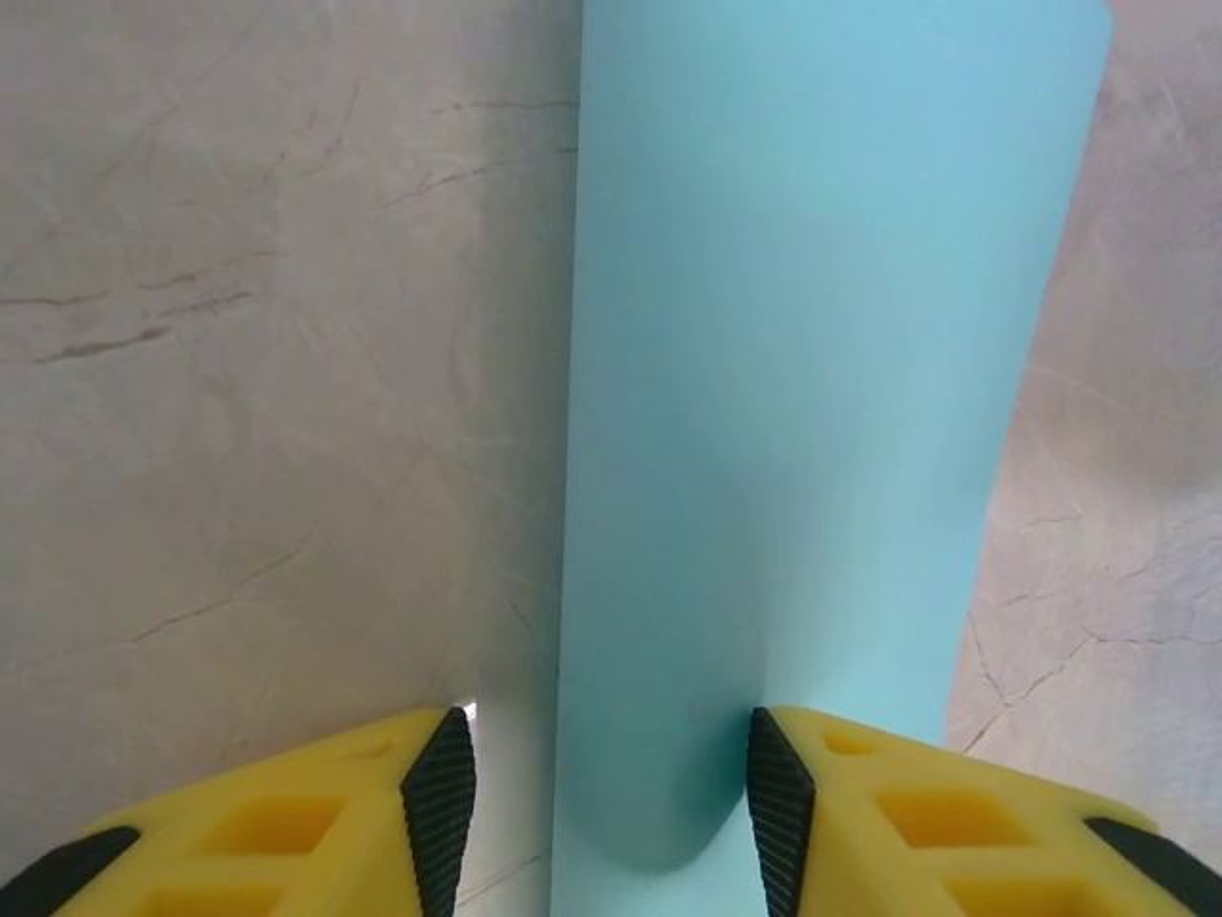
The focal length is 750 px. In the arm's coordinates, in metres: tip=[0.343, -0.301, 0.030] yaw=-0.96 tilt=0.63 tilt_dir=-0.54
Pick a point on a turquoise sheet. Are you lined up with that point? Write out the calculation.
Turquoise sheet: at (825, 186)
Going straight down, the gripper lands at: (564, 709)
Error right in the picture ~ 0.039 m
Error up in the picture ~ 0.069 m
Picture right, in the arm's axes = (cos(yaw), sin(yaw)) = (cos(-0.96), sin(-0.96)) = (0.574, -0.819)
Picture up, in the arm's axes = (-sin(yaw), cos(yaw)) = (0.819, 0.574)
Move = error right * picture right + error up * picture up = 0.039 * (0.574, -0.819) + 0.069 * (0.819, 0.574) = (0.079, 0.008) m
Target = tip + move = (0.343, -0.301) + (0.079, 0.008) = (0.422, -0.293) m
Length of the move = sqrt(0.079**2 + 0.008**2) = 0.079 m
Lined up (within 0.02 m)? 0.079 >= 0.02, so no
